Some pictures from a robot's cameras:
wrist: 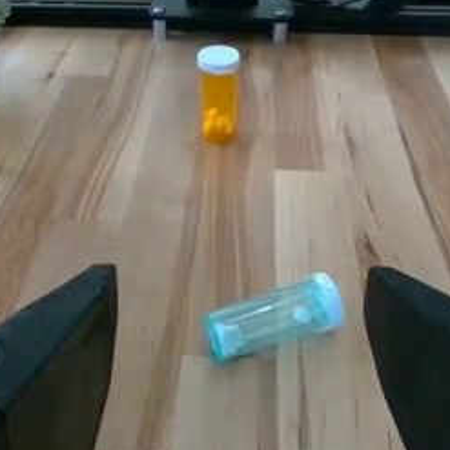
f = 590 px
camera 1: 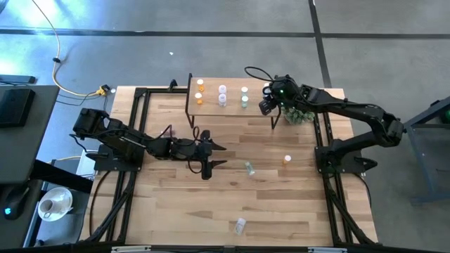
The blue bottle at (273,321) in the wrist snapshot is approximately 0.9 inches in width.
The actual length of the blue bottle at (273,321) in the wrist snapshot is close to 2.5 inches.
